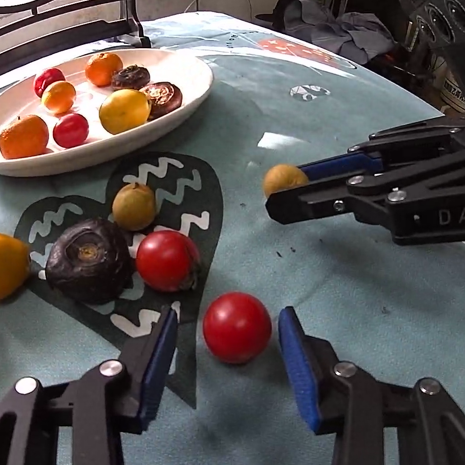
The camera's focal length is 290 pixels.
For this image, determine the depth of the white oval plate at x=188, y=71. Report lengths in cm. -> 28.3
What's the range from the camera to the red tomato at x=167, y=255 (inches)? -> 5.1
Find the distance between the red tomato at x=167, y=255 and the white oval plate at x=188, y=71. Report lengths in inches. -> 9.6
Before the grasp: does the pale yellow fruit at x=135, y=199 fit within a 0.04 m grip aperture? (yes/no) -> Yes.
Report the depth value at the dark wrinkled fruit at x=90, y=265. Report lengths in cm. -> 12.8
